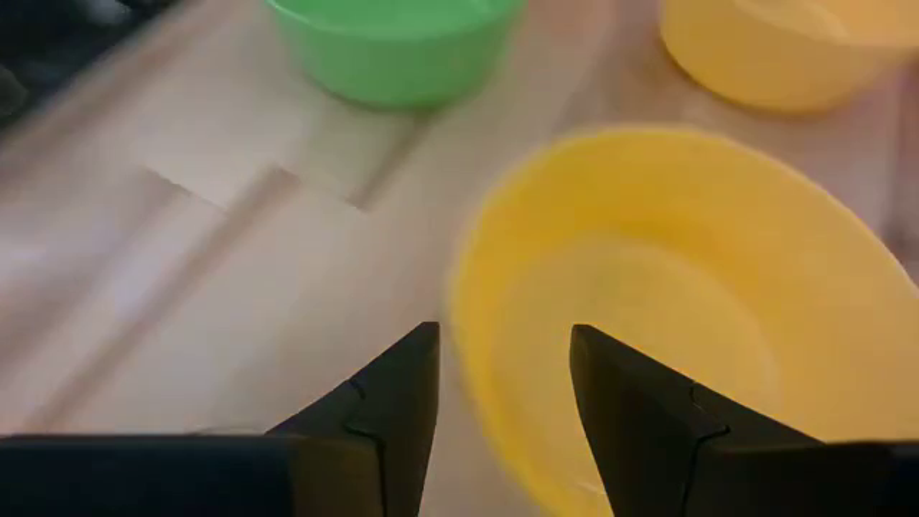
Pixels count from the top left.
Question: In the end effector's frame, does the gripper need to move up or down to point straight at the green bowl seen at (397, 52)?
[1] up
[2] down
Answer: 1

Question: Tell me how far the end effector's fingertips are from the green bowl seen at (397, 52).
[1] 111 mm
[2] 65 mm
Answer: 1

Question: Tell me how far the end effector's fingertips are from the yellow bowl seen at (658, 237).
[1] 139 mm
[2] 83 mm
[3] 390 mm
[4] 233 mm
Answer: 2

